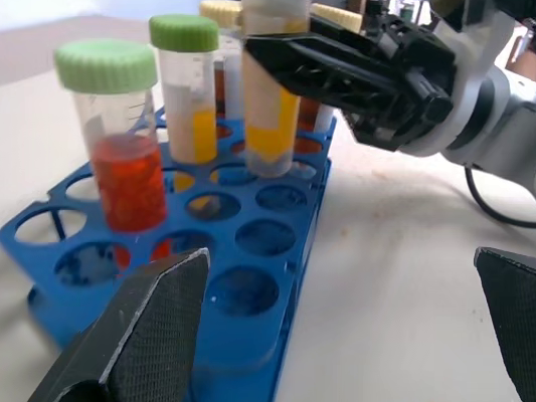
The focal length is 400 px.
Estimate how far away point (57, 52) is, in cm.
13.8
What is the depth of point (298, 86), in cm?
18.5
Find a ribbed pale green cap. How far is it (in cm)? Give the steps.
Position in the image: (177, 32)
Edges: (150, 33), (217, 33)
Size in the image = 217 - 150 = 67 px
Physical size ≈ 3.3 cm
Distance = focal length · physical size / size in the image = 400 · 3.3 / 67 = 19.7 cm
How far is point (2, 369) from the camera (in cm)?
16.5
